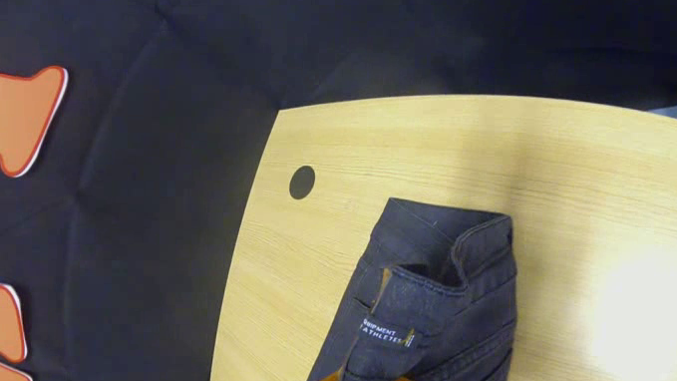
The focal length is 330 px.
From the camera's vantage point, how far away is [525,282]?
0.23 m

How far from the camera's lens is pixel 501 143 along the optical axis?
0.30 m

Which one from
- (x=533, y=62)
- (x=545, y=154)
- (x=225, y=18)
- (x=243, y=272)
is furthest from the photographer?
(x=533, y=62)

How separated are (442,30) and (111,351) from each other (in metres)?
0.90

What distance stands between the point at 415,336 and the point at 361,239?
0.25 meters

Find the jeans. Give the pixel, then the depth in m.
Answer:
(441,296), 0.115 m

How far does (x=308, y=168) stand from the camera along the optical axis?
1.548 feet

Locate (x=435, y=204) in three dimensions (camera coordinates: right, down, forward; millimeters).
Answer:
(100, 15, 322)

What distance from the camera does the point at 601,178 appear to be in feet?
0.72

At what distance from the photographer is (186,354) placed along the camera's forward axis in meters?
0.44

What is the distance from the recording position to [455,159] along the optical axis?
1.065ft

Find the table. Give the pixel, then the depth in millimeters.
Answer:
[610, 196], 208 millimeters

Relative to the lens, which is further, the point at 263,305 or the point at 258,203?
the point at 258,203

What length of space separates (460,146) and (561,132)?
0.11 metres

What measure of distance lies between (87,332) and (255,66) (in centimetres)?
51.9

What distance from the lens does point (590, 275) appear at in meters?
0.20

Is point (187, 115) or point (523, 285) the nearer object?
point (523, 285)

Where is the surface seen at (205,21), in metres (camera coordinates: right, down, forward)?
(-0.195, -0.296, 0.385)

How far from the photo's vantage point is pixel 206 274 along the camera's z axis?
465 mm
